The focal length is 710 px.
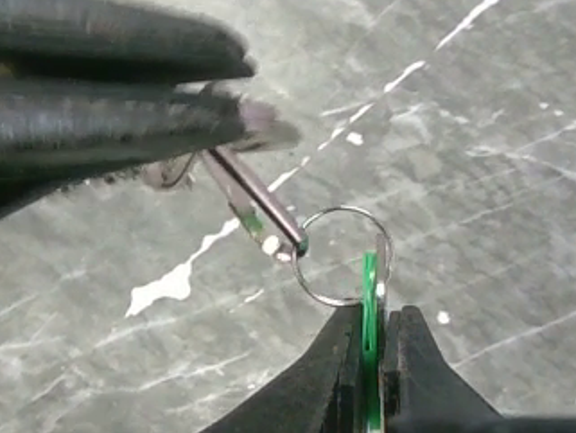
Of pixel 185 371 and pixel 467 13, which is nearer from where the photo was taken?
pixel 185 371

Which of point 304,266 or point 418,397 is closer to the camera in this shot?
point 418,397

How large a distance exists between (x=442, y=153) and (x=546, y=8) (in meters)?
0.121

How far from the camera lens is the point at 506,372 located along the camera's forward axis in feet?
1.275

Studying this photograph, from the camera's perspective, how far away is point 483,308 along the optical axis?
393 mm

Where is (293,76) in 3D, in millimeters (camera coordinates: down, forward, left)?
(-78, 399, -4)

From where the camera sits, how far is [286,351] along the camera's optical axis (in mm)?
377

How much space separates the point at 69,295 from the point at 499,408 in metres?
0.237

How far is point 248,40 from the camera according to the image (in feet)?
1.306

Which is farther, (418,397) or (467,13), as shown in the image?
(467,13)

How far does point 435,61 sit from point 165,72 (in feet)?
1.114

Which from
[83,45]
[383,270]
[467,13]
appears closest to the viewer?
[83,45]

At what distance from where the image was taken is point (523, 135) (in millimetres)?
411

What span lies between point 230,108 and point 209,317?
28.7cm

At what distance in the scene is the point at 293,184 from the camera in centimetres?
39.0

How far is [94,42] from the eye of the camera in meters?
0.087

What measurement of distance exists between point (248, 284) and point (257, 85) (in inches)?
4.27

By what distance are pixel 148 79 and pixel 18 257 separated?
299 mm

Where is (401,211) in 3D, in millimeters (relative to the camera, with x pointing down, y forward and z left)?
(-3, 395, -64)

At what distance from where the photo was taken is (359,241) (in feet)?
1.279

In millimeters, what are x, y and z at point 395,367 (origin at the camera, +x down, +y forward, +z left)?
(23, 106, -16)

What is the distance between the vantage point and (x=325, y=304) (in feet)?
1.255

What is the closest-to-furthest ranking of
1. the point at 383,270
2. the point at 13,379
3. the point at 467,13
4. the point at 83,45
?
the point at 83,45, the point at 13,379, the point at 383,270, the point at 467,13
